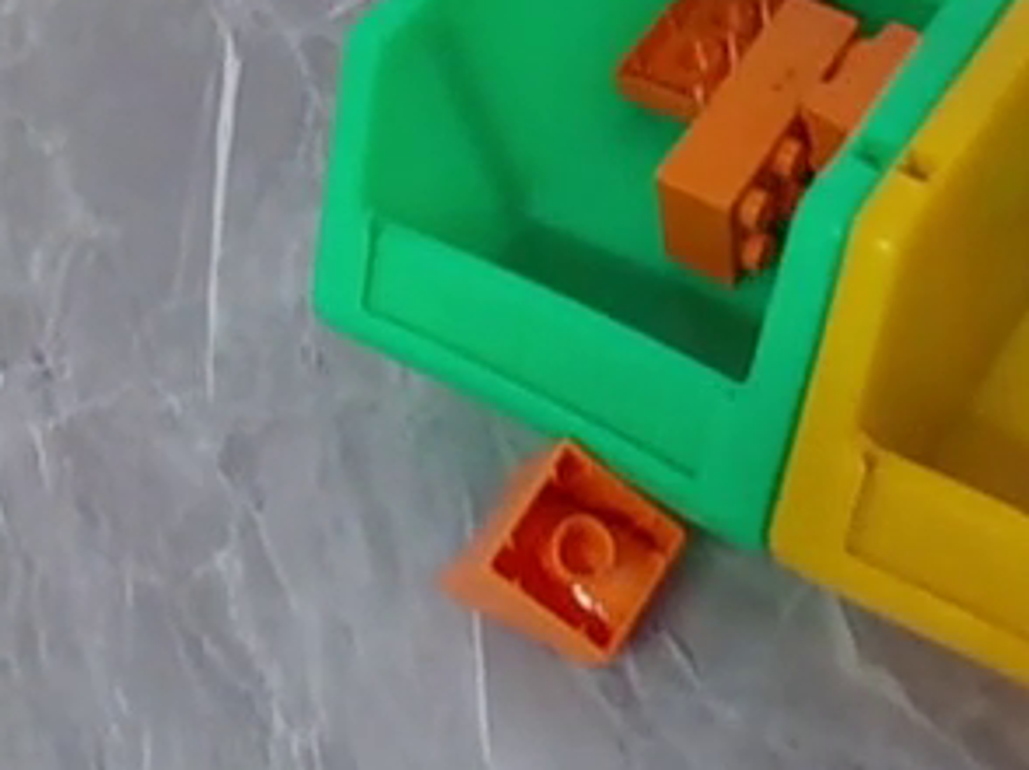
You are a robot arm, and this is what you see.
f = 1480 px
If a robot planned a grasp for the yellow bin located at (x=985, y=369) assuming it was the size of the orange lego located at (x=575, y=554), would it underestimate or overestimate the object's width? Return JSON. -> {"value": "underestimate"}
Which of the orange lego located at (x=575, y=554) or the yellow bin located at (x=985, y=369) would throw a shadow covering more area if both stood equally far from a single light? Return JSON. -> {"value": "the yellow bin"}
